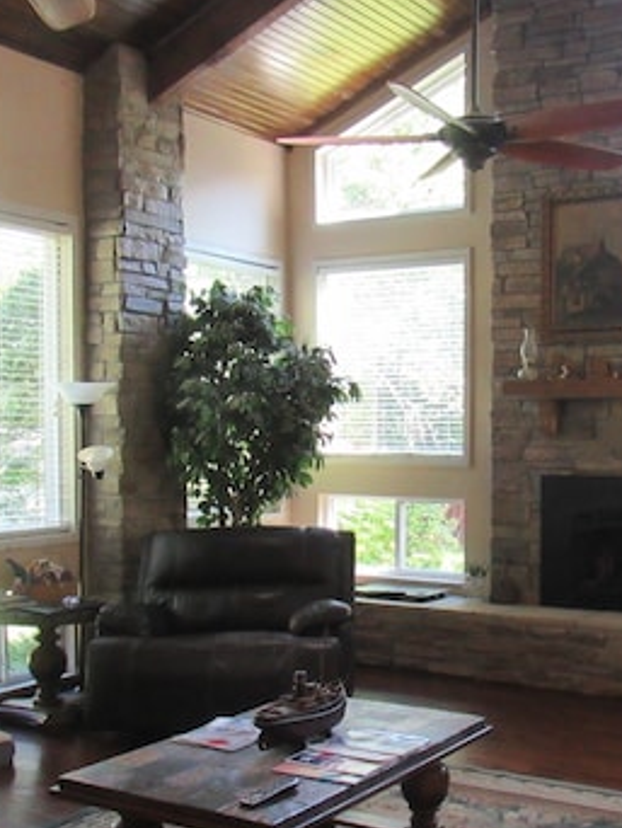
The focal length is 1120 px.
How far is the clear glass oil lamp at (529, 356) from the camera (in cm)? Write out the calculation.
Opposite edges: (529, 325), (528, 379)
Actual size across the view ≈ 32.2 cm
Apparent size = √((529 − 528)² + (379 − 325)²) = 54 px
Depth = focal length × actual size ÷ apparent size = 1120 × 32.2 ÷ 54 = 667.9 cm
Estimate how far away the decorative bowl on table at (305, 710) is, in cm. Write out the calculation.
Opposite edges: (255, 710), (346, 710)
Actual size across the view ≈ 28.6 cm
Apparent size = 346 − 255 = 91 px
Depth = focal length × actual size ÷ apparent size = 1120 × 28.6 ÷ 91 = 352.0 cm
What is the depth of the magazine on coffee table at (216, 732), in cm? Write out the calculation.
Opposite edges: (172, 740), (259, 729)
Actual size across the view ≈ 28.4 cm
Apparent size = √((259 − 172)² + (740 − 729)²) = 88 px
Depth = focal length × actual size ÷ apparent size = 1120 × 28.4 ÷ 88 = 361.5 cm
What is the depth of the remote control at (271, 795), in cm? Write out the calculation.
Opposite edges: (238, 807), (298, 781)
Actual size across the view ≈ 17.6 cm
Apparent size = √((298 − 238)² + (807 − 781)²) = 65 px
Depth = focal length × actual size ÷ apparent size = 1120 × 17.6 ÷ 65 = 303.3 cm
